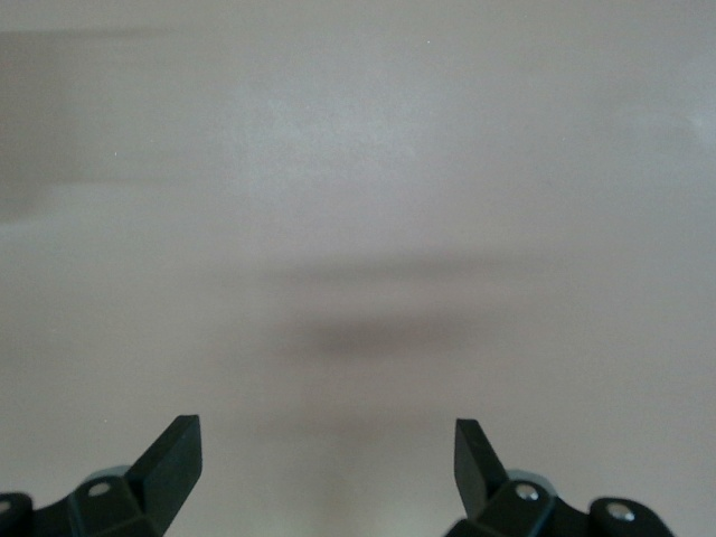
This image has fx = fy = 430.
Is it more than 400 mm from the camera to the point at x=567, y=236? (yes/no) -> Yes.
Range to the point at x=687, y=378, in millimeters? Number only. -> 580
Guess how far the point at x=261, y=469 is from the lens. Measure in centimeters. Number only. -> 59.9
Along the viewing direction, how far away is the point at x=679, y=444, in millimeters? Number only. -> 597
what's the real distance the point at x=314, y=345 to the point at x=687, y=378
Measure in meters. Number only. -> 0.505
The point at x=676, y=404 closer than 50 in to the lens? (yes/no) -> Yes.
